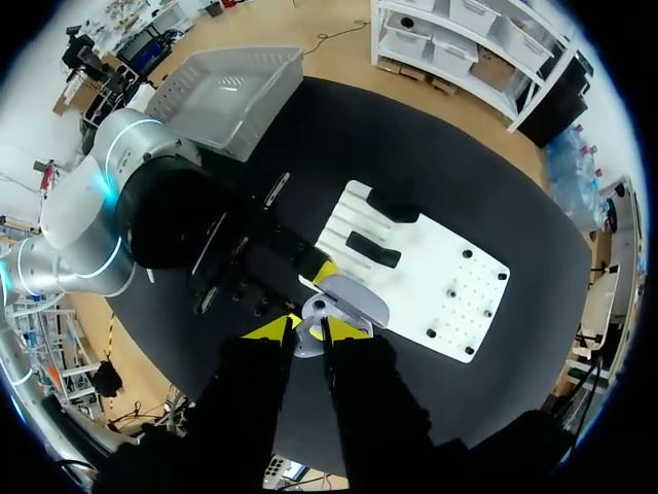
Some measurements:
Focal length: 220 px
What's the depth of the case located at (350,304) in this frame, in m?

about 0.121 m

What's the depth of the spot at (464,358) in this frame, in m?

about 0.231 m

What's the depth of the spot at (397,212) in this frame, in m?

about 0.252 m

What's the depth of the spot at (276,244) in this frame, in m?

about 0.146 m

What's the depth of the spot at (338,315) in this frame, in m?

about 0.132 m

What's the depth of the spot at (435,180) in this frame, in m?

about 0.280 m

